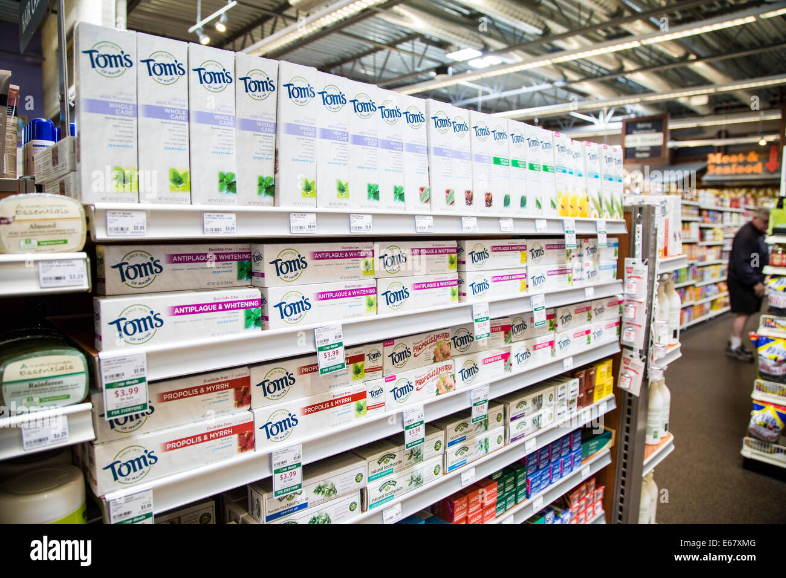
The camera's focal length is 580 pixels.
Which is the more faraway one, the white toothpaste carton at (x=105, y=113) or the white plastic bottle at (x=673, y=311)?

The white plastic bottle

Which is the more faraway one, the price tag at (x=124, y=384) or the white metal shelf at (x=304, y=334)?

The white metal shelf

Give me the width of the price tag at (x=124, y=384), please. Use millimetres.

About 54 mm

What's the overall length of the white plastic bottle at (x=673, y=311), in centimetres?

About 19.4 cm

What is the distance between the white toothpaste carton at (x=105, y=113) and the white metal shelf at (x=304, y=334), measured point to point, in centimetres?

About 38.4 cm

